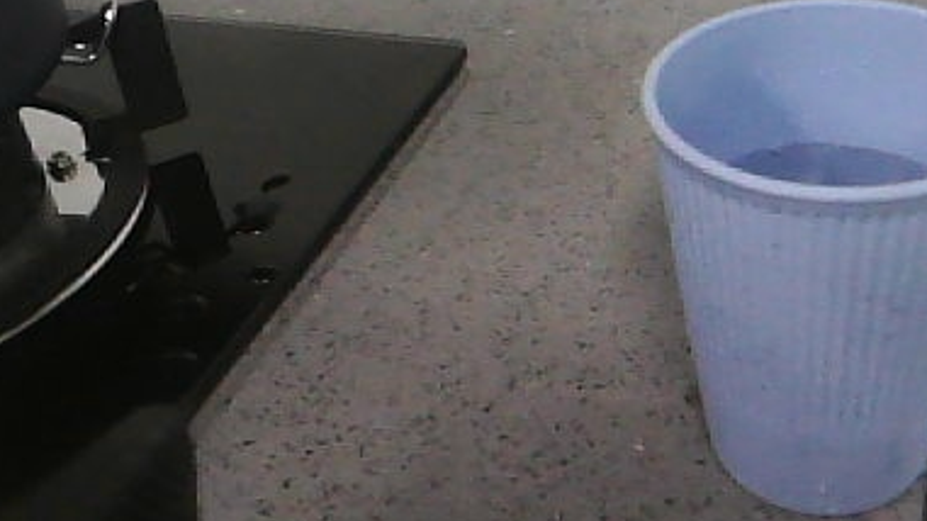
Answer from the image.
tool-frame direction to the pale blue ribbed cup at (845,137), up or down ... down
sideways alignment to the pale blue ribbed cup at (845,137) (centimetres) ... right by 7.0
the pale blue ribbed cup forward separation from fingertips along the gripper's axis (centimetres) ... 18.4
